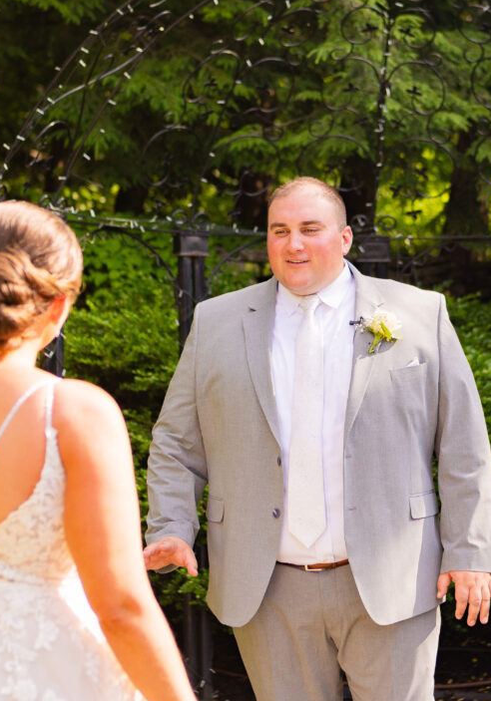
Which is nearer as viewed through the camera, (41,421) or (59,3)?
(41,421)

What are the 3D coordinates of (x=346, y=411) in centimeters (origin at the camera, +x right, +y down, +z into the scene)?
(26, 16, 277)

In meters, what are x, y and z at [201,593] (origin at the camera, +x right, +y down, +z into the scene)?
(-0.18, 0.98, 4.38)

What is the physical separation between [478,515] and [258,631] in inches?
25.3

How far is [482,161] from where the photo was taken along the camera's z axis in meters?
7.23

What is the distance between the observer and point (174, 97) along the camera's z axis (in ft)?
21.8

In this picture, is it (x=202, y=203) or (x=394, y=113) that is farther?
(x=202, y=203)

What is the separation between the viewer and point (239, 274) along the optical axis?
701 centimetres

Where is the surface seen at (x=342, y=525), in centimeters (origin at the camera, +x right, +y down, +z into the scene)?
(25, 44, 274)

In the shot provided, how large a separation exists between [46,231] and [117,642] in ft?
2.13

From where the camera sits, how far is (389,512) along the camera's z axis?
9.00 ft

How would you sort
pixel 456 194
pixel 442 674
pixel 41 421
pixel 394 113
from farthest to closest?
pixel 456 194
pixel 394 113
pixel 442 674
pixel 41 421

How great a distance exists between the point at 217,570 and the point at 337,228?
970 mm

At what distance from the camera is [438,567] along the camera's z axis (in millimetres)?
2835

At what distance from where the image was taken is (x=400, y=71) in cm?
664

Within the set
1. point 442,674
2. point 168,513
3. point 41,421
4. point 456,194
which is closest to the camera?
point 41,421

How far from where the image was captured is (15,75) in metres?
7.64

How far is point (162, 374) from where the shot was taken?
208 inches

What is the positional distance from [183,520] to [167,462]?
17 centimetres

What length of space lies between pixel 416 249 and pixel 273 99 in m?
1.71

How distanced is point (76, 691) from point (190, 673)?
9.52 ft

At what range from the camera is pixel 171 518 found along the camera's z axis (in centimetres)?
280

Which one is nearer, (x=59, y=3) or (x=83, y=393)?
(x=83, y=393)
